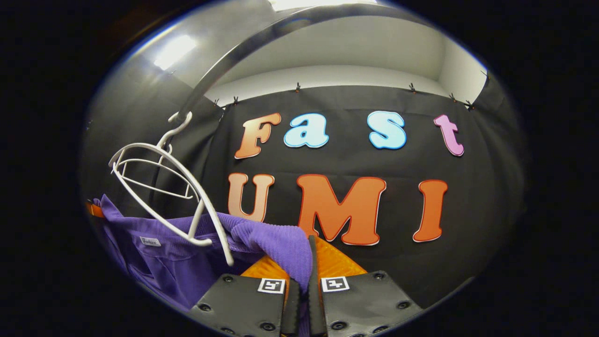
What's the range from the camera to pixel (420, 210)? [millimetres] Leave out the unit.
450
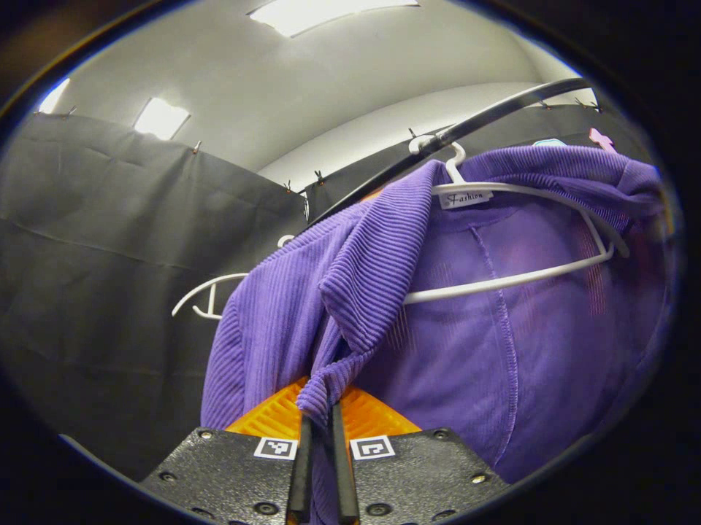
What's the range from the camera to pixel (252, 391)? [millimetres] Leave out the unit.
100
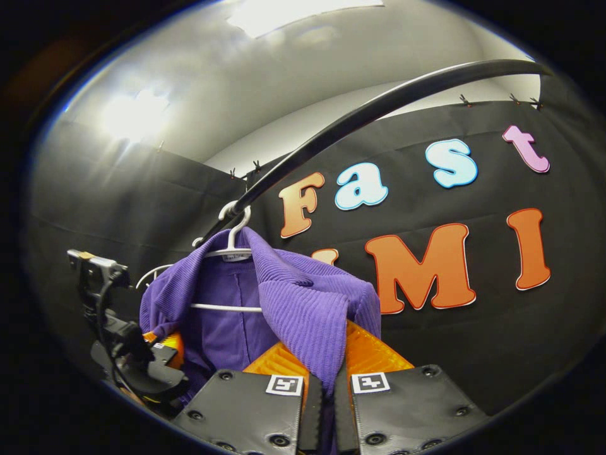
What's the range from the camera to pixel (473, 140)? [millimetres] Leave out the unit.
533
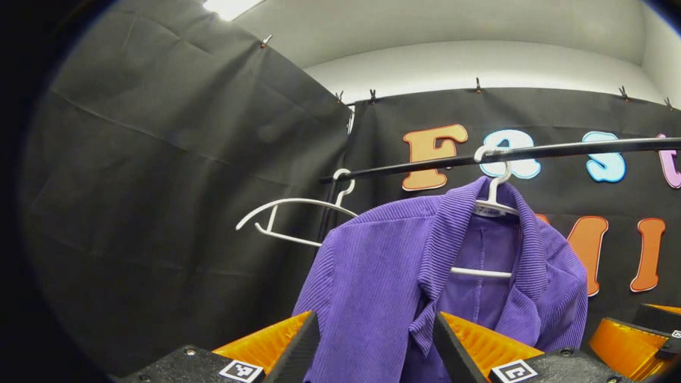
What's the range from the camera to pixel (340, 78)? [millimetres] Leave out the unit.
2437
